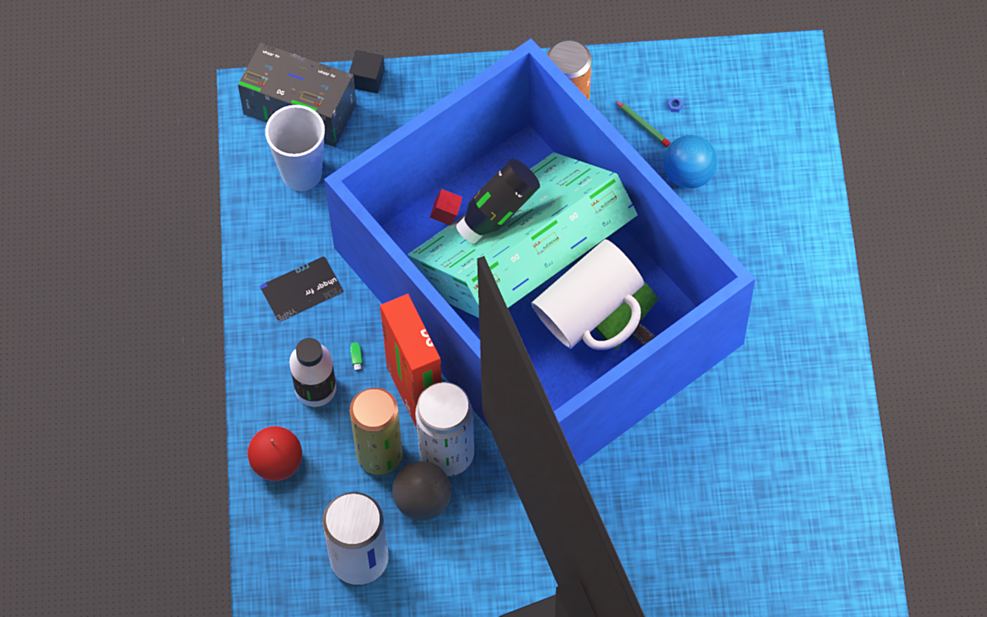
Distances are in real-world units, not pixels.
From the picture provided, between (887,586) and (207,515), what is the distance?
1.181 metres

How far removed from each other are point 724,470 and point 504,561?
27.4 cm

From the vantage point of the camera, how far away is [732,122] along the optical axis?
3.202 metres

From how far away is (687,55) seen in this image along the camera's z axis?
3.245 metres

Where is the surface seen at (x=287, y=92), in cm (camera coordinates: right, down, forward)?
(-24.7, -25.9, 314.5)

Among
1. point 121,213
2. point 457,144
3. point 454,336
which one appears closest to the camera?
point 454,336

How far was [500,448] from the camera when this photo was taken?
9.441ft

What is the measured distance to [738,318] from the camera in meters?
2.984

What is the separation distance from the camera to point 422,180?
3.120 m

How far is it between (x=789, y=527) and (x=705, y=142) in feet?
1.570

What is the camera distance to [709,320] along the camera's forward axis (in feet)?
9.583

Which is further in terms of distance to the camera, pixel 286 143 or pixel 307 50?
pixel 307 50

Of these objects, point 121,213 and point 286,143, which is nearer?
point 286,143

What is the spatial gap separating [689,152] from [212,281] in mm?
1050

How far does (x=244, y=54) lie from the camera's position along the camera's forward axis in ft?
13.434

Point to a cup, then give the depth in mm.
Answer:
[297,146], 3164 mm

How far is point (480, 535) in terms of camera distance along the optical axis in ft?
9.742

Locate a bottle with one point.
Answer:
(498, 200)

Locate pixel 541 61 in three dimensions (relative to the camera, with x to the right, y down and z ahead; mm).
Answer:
(56, -287, 3045)
